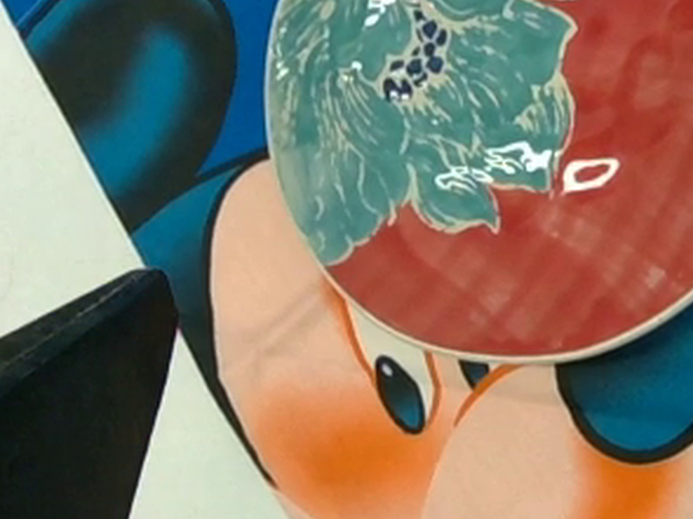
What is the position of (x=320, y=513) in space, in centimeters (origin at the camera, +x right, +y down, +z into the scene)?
(-0.9, 10.3, 39.4)

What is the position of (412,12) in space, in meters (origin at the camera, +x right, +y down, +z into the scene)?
(0.027, -0.100, 0.368)

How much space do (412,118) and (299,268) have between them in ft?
0.278

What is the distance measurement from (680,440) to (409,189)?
0.136 meters

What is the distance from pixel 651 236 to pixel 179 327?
0.226m

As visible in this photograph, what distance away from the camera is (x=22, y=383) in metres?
0.105

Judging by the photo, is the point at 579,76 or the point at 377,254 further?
the point at 377,254

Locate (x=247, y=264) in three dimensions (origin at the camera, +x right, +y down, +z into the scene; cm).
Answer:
(-4.3, 0.1, 42.0)

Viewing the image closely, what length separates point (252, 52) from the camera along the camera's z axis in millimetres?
425

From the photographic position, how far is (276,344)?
41.0 cm

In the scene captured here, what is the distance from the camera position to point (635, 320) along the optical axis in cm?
30.0

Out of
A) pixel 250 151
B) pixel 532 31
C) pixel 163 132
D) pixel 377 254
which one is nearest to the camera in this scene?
pixel 532 31

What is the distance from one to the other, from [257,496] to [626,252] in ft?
0.640

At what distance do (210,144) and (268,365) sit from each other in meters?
0.106

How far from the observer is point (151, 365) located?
5.76 inches

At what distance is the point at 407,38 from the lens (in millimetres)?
369

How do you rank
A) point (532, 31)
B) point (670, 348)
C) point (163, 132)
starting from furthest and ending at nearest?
1. point (163, 132)
2. point (532, 31)
3. point (670, 348)

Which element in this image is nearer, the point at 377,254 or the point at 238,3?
the point at 377,254

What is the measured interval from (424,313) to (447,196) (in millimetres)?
47

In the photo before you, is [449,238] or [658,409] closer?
[658,409]

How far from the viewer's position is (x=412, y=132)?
0.367 m

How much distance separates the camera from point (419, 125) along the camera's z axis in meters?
0.365

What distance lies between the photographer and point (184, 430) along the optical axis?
0.436m
